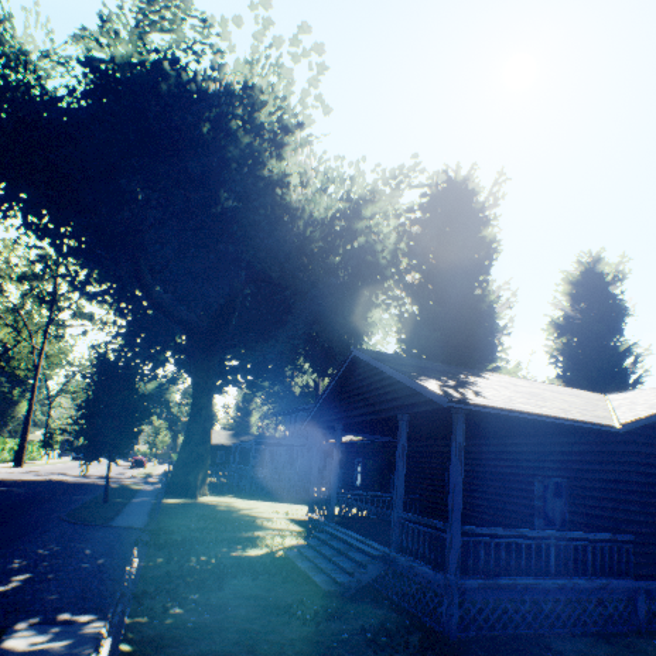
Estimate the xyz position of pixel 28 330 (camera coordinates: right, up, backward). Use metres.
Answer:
(-29.91, -0.56, -47.14)

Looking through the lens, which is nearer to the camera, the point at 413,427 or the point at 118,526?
the point at 413,427

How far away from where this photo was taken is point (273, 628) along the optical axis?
7.79m

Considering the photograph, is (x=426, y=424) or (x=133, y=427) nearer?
(x=426, y=424)

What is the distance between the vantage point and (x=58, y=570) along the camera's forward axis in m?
10.2

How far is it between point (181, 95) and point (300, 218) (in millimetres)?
9371

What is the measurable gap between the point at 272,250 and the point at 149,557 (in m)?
23.2

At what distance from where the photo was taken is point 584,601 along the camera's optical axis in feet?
29.5

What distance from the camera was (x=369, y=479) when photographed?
24286mm

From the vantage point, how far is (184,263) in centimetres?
2285

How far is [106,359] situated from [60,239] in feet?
29.5

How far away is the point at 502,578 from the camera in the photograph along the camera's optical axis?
851 cm

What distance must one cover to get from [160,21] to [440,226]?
65.8 feet

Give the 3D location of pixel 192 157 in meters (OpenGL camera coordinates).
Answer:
(-6.55, 8.17, -23.65)

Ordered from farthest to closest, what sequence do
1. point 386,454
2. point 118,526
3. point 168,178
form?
point 168,178, point 386,454, point 118,526

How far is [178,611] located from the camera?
26.8 ft

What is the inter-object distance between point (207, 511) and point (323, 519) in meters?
10.5

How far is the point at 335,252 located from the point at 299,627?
1853 centimetres

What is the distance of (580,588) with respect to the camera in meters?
9.02

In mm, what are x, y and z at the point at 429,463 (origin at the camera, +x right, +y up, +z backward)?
(4410, -5918, -18874)

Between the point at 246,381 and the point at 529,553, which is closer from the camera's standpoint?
the point at 529,553

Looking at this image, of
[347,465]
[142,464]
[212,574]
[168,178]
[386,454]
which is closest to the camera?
[212,574]

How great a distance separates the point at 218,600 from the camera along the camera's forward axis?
30.0ft
